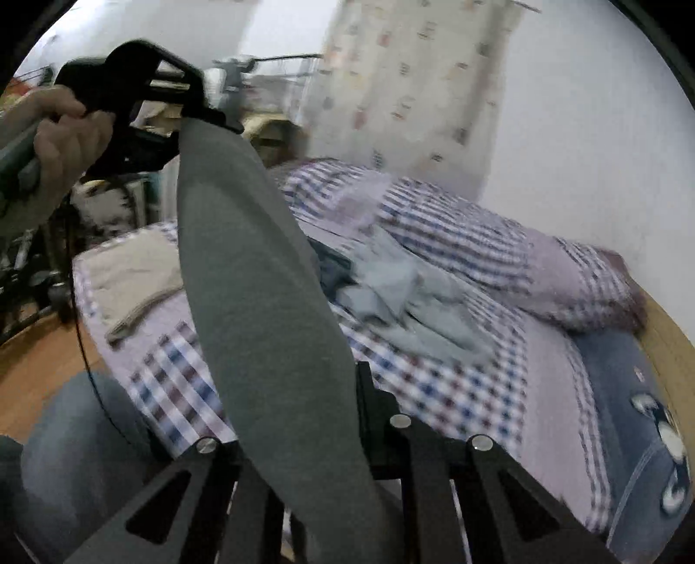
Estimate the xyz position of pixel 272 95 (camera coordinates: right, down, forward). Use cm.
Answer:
(-47.5, -138.4, 135.8)

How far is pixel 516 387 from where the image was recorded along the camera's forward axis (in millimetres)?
543

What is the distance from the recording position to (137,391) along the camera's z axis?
337 millimetres

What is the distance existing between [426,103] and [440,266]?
94.2 cm

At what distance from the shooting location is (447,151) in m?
1.17

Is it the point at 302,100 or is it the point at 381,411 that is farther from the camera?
the point at 302,100

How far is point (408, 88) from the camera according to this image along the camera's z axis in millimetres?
1097

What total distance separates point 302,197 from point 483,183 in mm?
929

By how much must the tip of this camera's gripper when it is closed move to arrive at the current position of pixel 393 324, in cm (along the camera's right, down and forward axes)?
(11.7, 1.9, 48.5)

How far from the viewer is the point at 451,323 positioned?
0.63 m

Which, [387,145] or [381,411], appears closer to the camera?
[381,411]

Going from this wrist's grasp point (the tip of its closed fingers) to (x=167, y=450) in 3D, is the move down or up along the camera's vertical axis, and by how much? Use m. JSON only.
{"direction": "down", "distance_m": 0.190}

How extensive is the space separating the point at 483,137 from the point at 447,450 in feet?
4.92

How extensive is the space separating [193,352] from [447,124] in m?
1.48

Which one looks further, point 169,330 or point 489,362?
point 489,362

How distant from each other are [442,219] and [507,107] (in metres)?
0.81

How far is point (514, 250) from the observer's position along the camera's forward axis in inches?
33.96

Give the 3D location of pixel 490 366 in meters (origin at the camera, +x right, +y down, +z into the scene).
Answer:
(0.373, 0.167, 0.587)

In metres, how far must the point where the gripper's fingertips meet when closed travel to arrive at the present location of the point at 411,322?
0.52

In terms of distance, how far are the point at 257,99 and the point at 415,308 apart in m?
1.72

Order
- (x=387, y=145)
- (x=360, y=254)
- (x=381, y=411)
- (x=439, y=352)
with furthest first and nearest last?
1. (x=387, y=145)
2. (x=360, y=254)
3. (x=439, y=352)
4. (x=381, y=411)

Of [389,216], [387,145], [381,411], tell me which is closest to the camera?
[381,411]

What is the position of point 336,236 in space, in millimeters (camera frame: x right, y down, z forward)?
(-22, -245, 999)

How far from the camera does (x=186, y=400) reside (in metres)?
0.36

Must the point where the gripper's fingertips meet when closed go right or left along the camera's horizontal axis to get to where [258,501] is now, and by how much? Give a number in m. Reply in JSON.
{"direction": "left", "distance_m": 0.021}

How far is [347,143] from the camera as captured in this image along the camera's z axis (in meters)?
1.40

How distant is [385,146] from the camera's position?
131.3 cm
